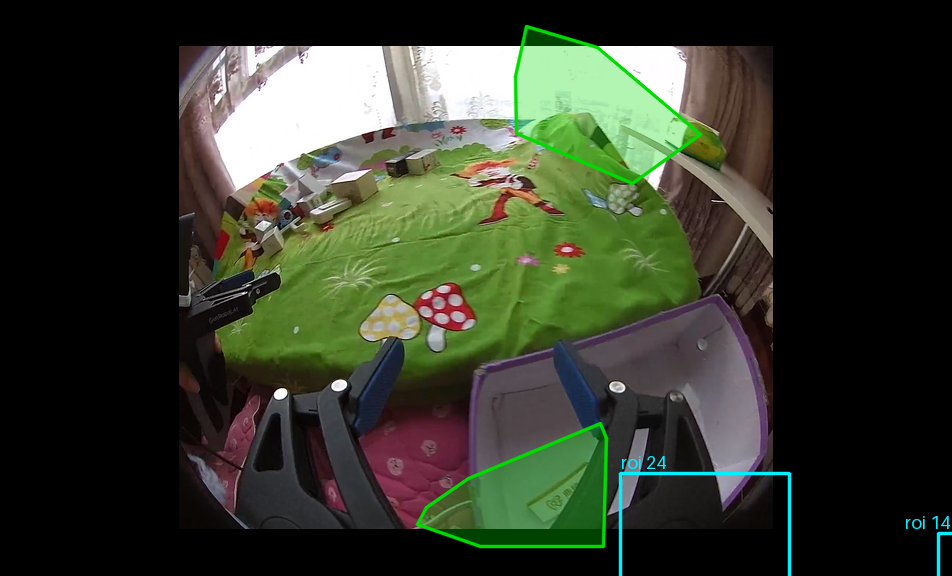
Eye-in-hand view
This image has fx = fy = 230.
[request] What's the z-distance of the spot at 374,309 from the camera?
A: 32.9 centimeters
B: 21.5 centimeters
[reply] B
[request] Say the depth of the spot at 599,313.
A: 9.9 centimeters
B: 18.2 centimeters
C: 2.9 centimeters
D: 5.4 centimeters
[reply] B
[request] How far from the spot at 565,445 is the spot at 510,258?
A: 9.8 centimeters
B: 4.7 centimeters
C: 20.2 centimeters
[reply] C
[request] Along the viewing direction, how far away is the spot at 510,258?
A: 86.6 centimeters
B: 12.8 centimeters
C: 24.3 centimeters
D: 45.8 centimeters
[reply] C
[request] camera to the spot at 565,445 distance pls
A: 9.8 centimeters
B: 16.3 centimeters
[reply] B
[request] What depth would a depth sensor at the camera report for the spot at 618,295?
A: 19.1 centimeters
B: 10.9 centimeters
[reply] A
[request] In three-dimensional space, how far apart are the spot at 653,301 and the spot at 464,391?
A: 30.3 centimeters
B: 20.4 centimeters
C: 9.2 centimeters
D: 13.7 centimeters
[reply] B
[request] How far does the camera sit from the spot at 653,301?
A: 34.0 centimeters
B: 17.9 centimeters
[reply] B
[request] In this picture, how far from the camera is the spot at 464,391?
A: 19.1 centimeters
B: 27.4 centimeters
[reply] A
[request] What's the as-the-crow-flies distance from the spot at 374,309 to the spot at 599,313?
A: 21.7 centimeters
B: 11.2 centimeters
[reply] A
